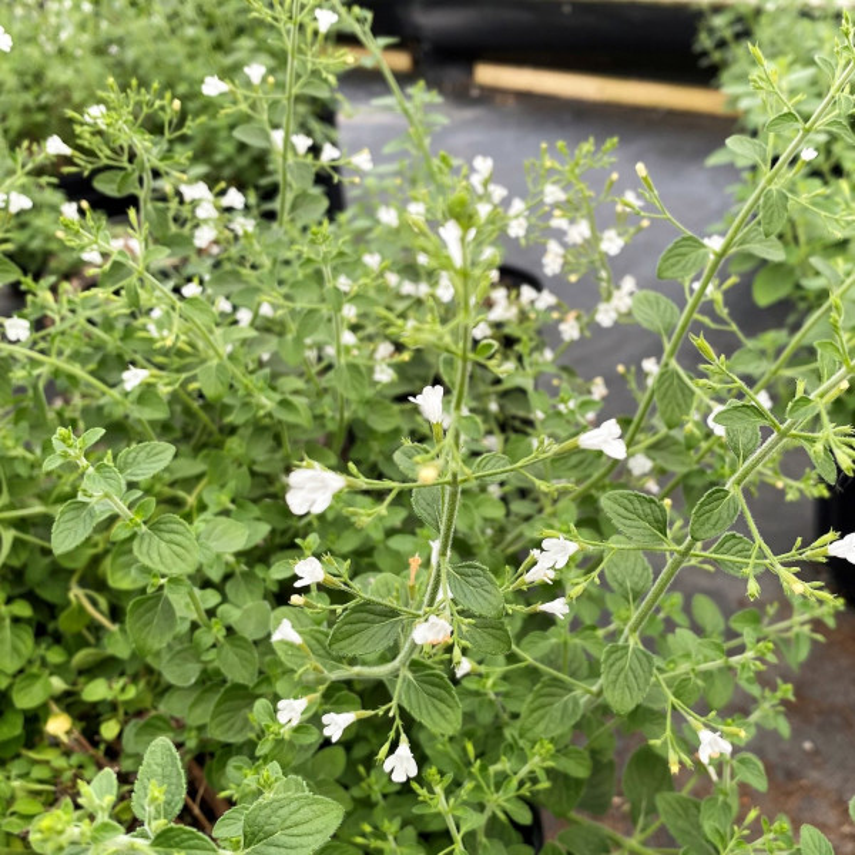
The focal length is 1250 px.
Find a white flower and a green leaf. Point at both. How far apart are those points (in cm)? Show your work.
White flower: pixel (312, 489), depth ≈ 24.2 cm
Green leaf: pixel (161, 777), depth ≈ 25.7 cm
Difference across the image ≈ 6.8 cm
Depth difference = 25.7 - 24.2 = 1.5 cm
Straight-line distance = sqrt(difference across the image^2 + depth difference^2) = sqrt(6.8^2 + 1.5^2) = 7.0 cm
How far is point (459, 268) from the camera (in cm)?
22.1
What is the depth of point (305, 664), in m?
0.31
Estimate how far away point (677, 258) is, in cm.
33.9
